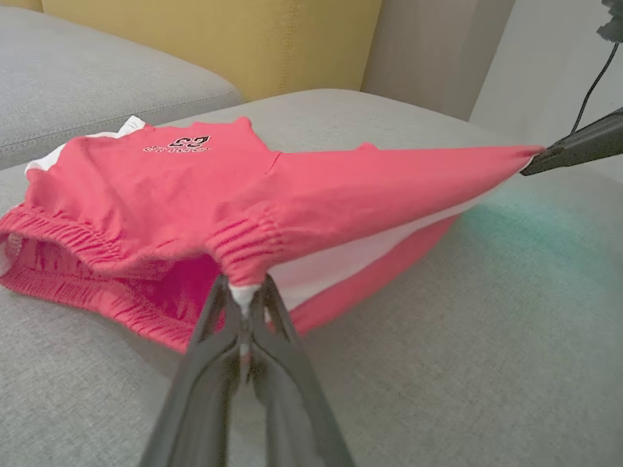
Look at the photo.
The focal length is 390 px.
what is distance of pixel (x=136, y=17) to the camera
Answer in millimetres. The camera is separated from pixel (x=136, y=17) by 922 millimetres.
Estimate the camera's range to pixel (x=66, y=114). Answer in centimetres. The range from the camera to pixel (x=66, y=114) is 49.7 centimetres.
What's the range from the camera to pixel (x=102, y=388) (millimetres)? In this image, the depth of pixel (x=102, y=388) is roughly 158 millimetres.
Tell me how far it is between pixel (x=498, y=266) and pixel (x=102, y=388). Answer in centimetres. Taking depth into account, pixel (x=498, y=266) and pixel (x=102, y=388) are 27.8 centimetres apart.
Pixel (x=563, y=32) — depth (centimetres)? Pixel (x=563, y=32) appears at a camera distance of 97.6 centimetres.
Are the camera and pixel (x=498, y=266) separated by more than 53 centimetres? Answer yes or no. no
